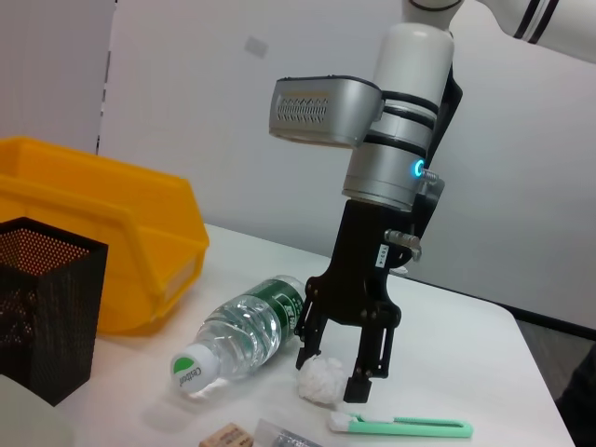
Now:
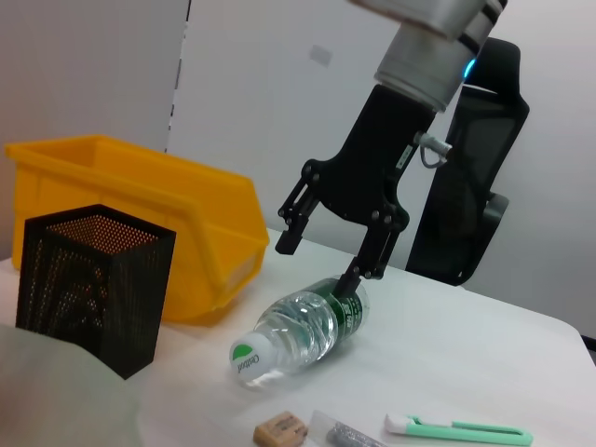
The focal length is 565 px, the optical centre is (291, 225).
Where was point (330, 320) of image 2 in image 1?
[273, 324]
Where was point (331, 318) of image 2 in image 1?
[274, 321]
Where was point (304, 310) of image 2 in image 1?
[246, 315]
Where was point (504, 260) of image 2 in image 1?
[442, 240]
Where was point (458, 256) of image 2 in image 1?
hidden
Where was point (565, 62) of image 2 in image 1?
[495, 47]
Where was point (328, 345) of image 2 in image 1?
[273, 347]
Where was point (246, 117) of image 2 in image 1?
[181, 112]
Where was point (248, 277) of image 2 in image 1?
[188, 282]
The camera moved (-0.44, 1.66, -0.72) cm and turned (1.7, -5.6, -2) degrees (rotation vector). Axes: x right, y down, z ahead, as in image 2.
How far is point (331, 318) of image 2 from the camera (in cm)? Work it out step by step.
Same point in image 1: (274, 321)
Lens distortion: small
Without the rotation = (274, 321) rotated by (-1.7, 5.6, 2) degrees = (326, 339)
Parallax in y = 339 − 318 = 21 px
Pixels from centre = 339 − 225 = 114 px
Depth = (focal length × move down − pixels from centre × move ahead) / parallax = (565 × 1.66 − 114 × (-0.72)) / 21 = (937.9 − (-82.08)) / 21 = 1019.98 / 21 = 48.6 cm
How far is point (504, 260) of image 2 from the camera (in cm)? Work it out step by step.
Same point in image 1: (442, 240)
Lens distortion: small
Without the rotation = (442, 240) rotated by (-1.7, 5.6, 2) degrees = (502, 264)
Parallax in y = 264 − 260 = 4 px, too small to triangulate
Estimated depth ≈ 262.9 cm
